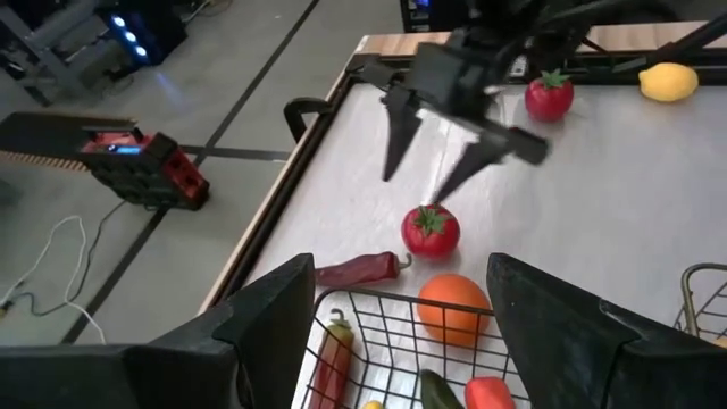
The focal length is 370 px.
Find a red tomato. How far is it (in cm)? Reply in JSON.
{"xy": [429, 226], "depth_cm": 43.1}
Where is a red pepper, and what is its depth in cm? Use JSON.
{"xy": [334, 352], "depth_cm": 38.9}
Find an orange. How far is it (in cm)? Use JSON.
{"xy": [450, 289], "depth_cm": 36.8}
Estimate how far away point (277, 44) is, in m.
2.751
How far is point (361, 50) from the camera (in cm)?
81.4
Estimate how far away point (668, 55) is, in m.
0.538
